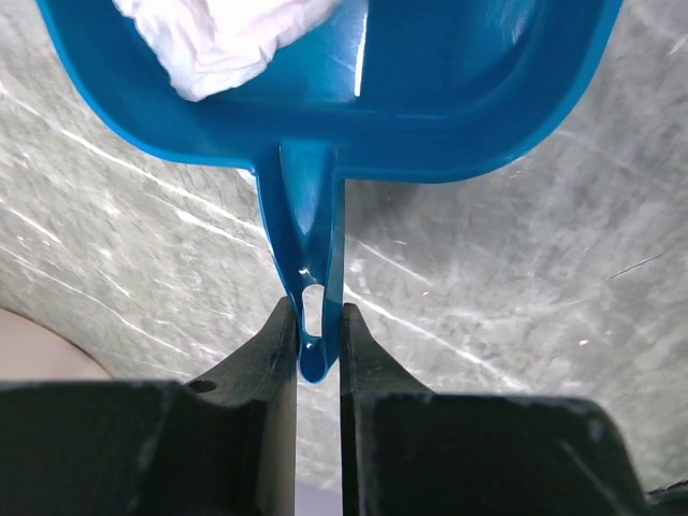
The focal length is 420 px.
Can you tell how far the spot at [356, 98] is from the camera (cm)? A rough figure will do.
11
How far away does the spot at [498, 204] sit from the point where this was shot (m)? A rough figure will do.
0.13
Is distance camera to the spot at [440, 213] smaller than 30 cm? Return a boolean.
True
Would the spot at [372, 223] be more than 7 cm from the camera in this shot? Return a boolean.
True
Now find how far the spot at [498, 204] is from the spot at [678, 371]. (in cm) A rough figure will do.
12
